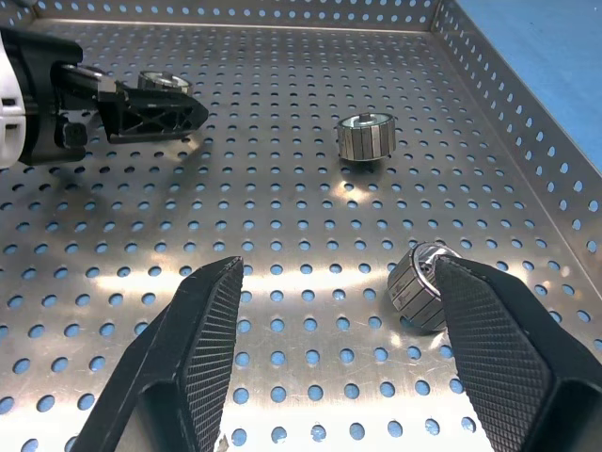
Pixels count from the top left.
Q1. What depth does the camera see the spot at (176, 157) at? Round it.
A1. around 0.25 meters

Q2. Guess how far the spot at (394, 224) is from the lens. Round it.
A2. around 0.22 meters

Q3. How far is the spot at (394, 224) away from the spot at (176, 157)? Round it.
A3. around 0.15 meters

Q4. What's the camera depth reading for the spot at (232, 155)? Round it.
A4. around 0.26 meters

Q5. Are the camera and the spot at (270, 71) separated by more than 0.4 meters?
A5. no

